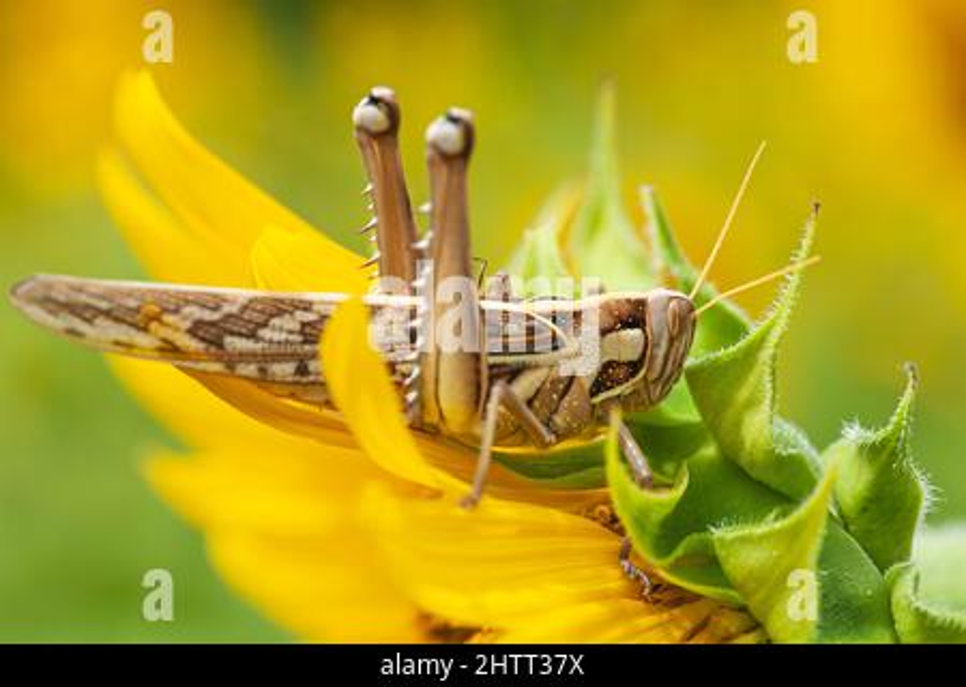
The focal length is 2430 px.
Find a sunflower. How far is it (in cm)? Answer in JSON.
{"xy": [357, 460], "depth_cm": 23.2}
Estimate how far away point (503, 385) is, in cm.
23.0
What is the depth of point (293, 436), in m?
0.233
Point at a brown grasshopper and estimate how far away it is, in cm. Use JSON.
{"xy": [430, 372], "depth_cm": 22.8}
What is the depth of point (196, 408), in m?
0.239
